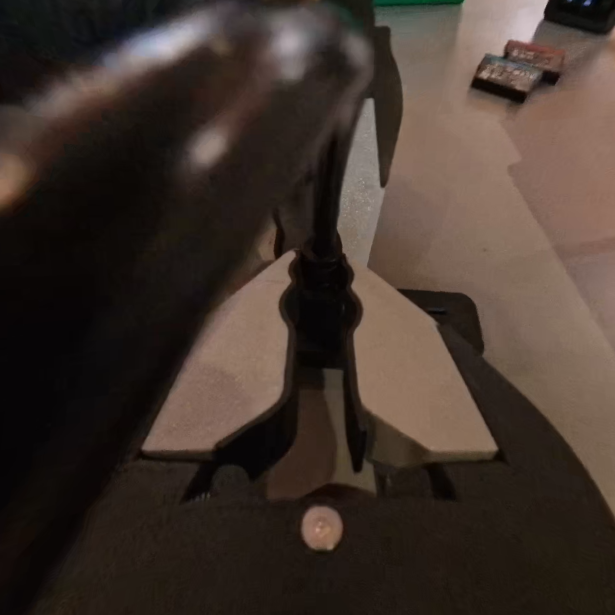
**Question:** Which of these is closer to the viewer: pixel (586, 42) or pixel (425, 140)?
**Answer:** Pixel (425, 140)

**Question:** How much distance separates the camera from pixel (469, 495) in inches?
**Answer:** 2.3 in

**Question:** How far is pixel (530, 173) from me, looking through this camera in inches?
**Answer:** 10.0 in

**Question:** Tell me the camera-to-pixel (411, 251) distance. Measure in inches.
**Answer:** 8.8 in

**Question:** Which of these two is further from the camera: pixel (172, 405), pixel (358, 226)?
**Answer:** Pixel (358, 226)

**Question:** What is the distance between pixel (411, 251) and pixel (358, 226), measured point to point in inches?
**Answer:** 3.1 in

